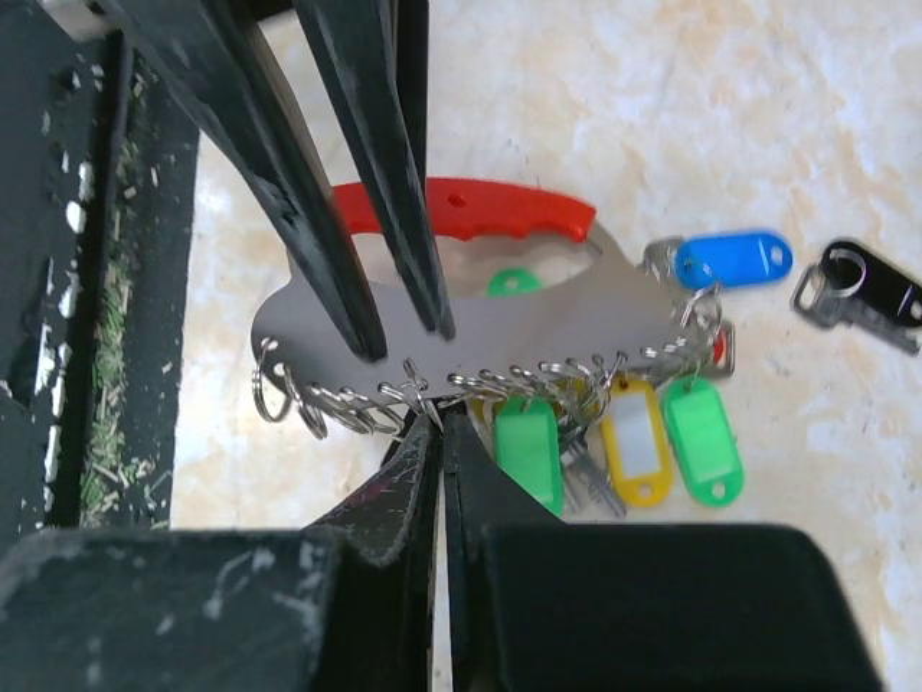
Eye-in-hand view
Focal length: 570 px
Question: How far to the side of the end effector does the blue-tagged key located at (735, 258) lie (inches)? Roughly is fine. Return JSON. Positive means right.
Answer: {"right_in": 4}

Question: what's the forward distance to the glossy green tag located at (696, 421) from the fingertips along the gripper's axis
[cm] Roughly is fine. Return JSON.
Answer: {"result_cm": 3}

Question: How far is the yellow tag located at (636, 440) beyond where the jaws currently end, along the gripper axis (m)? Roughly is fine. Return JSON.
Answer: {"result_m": 0.03}

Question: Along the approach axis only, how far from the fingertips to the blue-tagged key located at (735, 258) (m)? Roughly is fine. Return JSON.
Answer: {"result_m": 0.08}

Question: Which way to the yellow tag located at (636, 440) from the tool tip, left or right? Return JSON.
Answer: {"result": "right"}

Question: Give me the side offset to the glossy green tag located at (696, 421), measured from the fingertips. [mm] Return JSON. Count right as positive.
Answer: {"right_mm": 91}

